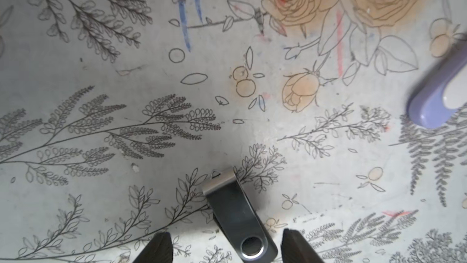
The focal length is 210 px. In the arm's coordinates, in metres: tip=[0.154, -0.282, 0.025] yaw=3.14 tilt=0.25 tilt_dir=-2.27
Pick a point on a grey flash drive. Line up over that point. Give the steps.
Grey flash drive: at (235, 217)
Where the gripper would land: (221, 231)
Gap right in the image: about 0.007 m
Gap up in the image: about 0.007 m
Image right, in the arm's axes = (cos(yaw), sin(yaw)) = (cos(3.14), sin(3.14)) = (-1.000, 0.002)
Image up, in the arm's axes = (-sin(yaw), cos(yaw)) = (-0.002, -1.000)
Move = gap right * image right + gap up * image up = 0.007 * (-1.000, 0.002) + 0.007 * (-0.002, -1.000) = (-0.007, -0.007) m
Goal = tip + move = (0.154, -0.282) + (-0.007, -0.007) = (0.147, -0.289) m
Length of the move = sqrt((-0.007)^2 + (-0.007)^2) = 0.010 m
Lined up before moving (within 0.02 m)? 0.010 < 0.02, so yes
